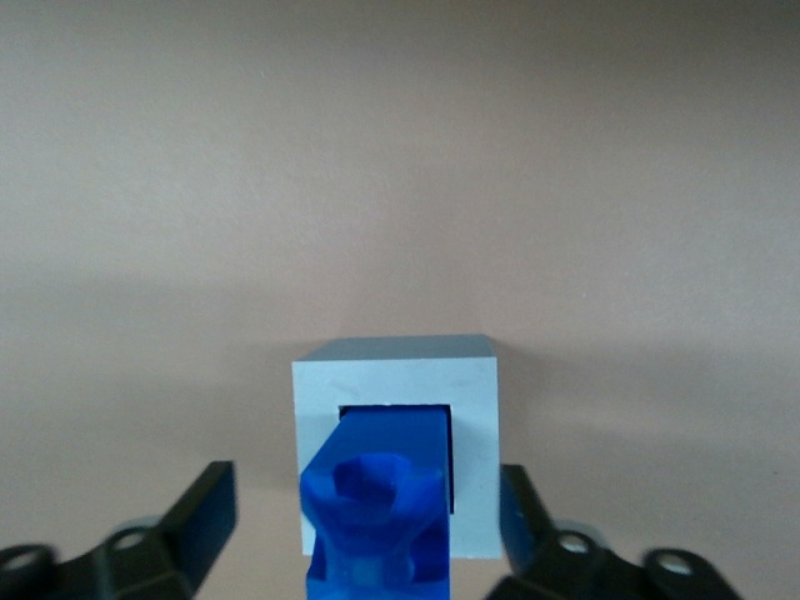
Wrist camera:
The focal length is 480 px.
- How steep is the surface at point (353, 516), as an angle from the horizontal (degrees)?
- 78°
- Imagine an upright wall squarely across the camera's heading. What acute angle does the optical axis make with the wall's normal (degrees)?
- 84°
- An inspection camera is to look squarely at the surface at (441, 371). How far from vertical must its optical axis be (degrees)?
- 9°
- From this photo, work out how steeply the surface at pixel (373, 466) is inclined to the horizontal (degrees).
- 15°
